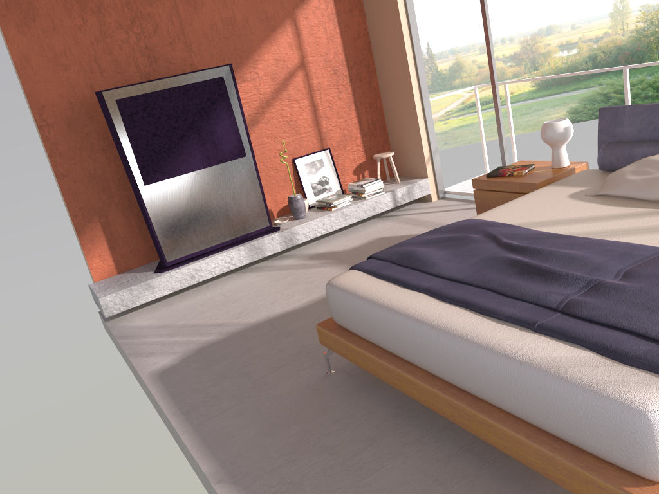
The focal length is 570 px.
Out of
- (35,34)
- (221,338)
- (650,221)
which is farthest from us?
(35,34)

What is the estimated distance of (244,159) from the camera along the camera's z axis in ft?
17.3

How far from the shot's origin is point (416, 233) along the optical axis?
5.34 m

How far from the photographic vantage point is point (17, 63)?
463cm

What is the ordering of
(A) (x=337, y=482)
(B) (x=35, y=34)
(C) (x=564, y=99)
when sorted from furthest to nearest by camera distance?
1. (C) (x=564, y=99)
2. (B) (x=35, y=34)
3. (A) (x=337, y=482)

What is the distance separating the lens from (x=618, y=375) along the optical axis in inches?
67.0

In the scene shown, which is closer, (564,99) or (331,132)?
(331,132)

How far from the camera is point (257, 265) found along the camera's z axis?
18.0ft

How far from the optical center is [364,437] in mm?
2609

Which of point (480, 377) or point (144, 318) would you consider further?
point (144, 318)

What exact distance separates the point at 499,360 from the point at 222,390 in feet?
6.12

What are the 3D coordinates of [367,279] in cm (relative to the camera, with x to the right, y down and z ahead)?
(19, 17, 290)

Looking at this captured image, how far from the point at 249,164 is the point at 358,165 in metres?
1.56

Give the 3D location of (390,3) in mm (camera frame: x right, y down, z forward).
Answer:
(623, -2469, 5784)

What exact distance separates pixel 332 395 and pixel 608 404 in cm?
161

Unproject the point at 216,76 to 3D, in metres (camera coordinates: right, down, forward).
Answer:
(-1.00, -1.51, 5.08)

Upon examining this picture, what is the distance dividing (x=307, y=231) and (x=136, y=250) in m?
1.62

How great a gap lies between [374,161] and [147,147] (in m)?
2.67

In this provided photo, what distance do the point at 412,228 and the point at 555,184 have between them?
6.26 feet

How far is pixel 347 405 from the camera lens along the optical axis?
9.47 ft

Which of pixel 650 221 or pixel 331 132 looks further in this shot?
pixel 331 132

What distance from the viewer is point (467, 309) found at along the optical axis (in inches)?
91.7

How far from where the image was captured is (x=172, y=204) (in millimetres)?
4977
